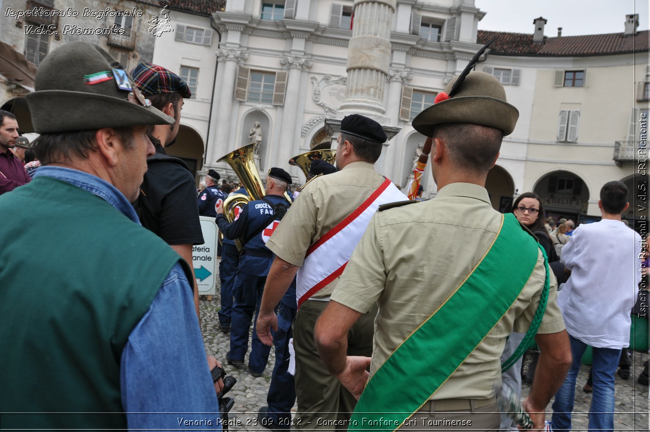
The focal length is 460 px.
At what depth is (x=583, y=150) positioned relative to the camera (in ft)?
83.8

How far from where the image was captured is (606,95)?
25094 millimetres

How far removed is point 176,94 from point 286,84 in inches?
888

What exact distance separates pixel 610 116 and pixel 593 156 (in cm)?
225

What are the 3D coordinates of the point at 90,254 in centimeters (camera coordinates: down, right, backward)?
(8, -52, -101)

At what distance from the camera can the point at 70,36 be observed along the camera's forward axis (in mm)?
22938

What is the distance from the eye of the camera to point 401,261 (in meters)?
1.65

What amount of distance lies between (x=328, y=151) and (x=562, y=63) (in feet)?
83.3

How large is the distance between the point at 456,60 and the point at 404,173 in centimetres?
653

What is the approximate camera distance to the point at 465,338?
158 cm

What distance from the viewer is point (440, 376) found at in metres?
1.57

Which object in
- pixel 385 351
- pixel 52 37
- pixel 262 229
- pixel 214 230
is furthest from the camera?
pixel 52 37

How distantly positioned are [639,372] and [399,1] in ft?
72.2

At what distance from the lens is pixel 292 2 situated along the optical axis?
80.1 feet

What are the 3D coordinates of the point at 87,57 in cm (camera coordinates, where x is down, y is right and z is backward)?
(-41, -62, -120)

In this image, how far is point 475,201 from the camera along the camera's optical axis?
5.65 feet

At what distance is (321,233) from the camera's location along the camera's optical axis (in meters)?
2.91

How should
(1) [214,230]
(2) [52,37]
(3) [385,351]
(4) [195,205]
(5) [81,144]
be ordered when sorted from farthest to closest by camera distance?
(2) [52,37]
(1) [214,230]
(4) [195,205]
(3) [385,351]
(5) [81,144]

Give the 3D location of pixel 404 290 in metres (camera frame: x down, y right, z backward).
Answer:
(0.27, 0.29, -1.65)

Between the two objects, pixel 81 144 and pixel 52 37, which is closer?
pixel 81 144

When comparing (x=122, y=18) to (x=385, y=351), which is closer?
(x=385, y=351)

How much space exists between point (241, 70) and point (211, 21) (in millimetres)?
3598

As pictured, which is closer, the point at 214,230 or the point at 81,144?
the point at 81,144
